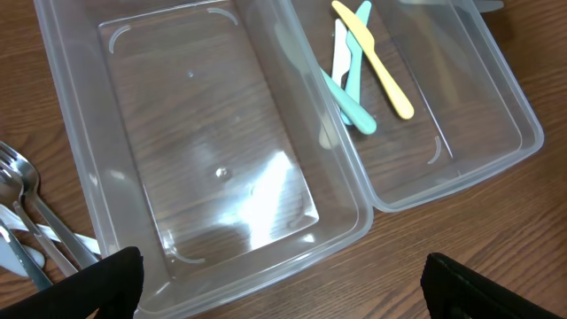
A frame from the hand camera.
What lateral direction in this image must the yellow knife seen at (399, 98) travel to become aligned with the gripper?
left
To widen the gripper's gap from the pale blue utensil seen at (363, 12), is a move to the left or to the right needed?
left
Which way in the image, up or down, should the robot move the pale blue utensil seen at (363, 12) to put it at the yellow knife seen at (399, 98)?
down
